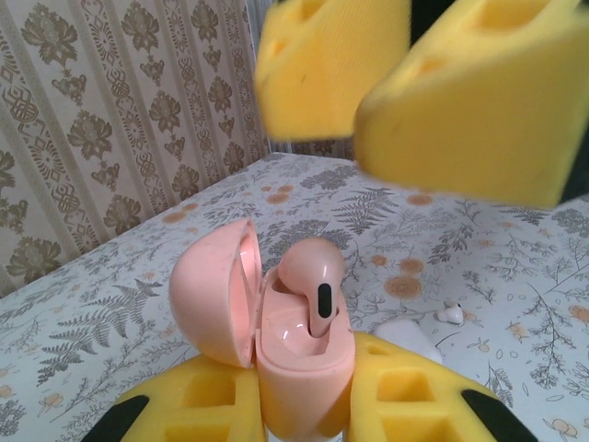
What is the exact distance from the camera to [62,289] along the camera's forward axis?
1.537 feet

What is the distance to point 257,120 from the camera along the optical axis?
33.12 inches

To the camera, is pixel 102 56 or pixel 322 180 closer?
pixel 102 56

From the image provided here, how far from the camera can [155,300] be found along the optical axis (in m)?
0.42

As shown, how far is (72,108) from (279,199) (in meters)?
0.34

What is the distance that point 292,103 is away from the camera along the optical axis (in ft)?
0.27

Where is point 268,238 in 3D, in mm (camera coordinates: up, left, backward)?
(-25, 42, -517)

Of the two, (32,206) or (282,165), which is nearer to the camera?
(32,206)

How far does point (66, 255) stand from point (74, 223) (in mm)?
50

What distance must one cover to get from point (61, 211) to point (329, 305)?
1.856ft

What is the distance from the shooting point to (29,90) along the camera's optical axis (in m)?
0.46

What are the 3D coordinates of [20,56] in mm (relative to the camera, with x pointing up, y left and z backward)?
(209, 351, -450)

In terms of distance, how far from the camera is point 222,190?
2.307ft

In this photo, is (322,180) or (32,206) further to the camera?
(322,180)

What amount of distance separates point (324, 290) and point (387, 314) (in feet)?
1.00

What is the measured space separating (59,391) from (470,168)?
0.40 meters

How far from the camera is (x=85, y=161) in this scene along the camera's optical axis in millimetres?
536

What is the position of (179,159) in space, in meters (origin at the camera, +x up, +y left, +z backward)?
(0.117, 0.225, -0.678)

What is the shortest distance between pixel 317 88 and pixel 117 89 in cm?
58.0

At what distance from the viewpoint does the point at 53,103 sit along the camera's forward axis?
19.23 inches

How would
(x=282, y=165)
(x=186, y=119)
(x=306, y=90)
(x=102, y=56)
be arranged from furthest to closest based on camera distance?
(x=282, y=165) > (x=186, y=119) > (x=102, y=56) > (x=306, y=90)

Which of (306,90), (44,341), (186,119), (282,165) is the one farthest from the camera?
(282,165)

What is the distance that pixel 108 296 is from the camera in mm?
444
